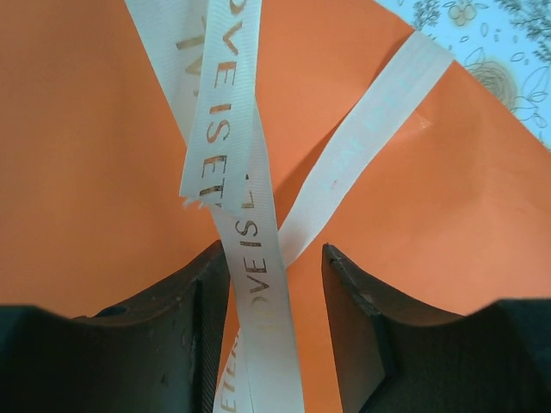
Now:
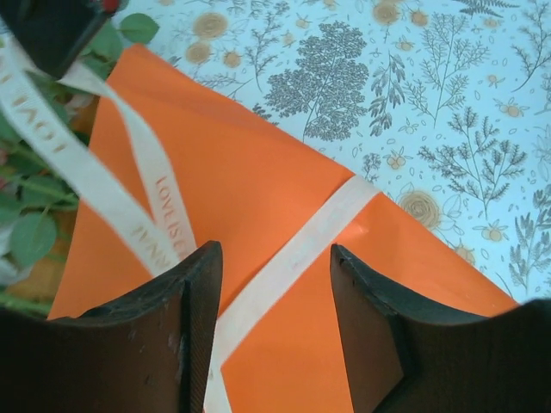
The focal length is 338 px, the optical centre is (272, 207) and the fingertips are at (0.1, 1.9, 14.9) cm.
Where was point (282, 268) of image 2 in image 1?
[318, 190]
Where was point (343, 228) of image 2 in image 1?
[402, 122]
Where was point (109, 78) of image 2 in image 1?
out of view
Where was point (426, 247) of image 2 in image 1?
[518, 148]
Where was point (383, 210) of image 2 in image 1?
[458, 92]
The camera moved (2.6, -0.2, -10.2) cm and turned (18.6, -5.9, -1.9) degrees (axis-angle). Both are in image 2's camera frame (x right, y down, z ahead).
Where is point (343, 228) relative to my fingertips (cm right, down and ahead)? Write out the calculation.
Match in image 1: (402, 122)
Lens distortion: small
Corrected for the turn = (402, 122) rotated by (-18.6, 5.9, 1.9) degrees = (441, 237)
Parallax in x = 441 - 343 = 98 px
Pixels from centre = 441 - 272 = 169 px
Depth = (focal length * move right - pixels from centre * move ahead) / parallax = (338 * 2.6 - 169 * (-10.2)) / 98 = (878.8 - (-1723.8)) / 98 = 2602.6 / 98 = 26.6 cm
Right of the camera = (x - centre x) * depth / focal length = (343 - 272) * 26.6 / 338 = 5.6 cm
Down from the camera = (y - centre y) * depth / focal length = (228 - 207) * 26.6 / 338 = 1.7 cm
Offset = (right, down, depth) - fingertips = (5.6, 1.7, 26.6) - (0.1, 1.9, 14.9) = (5.5, -0.2, 11.7) cm
Would closing now pinch that exact spot? no
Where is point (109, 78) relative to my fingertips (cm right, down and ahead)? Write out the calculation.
Match in image 1: out of view, so can't triangulate
Depth by eye ≈ 27.0 cm
Right of the camera = (x - centre x) * depth / focal length = (109 - 272) * 27.0 / 338 = -13.0 cm
Down from the camera = (y - centre y) * depth / focal length = (78 - 207) * 27.0 / 338 = -10.3 cm
Offset = (right, down, depth) - fingertips = (-13.0, -10.3, 27.0) - (0.1, 1.9, 14.9) = (-13.1, -12.2, 12.1) cm
Would closing now pinch that exact spot? no
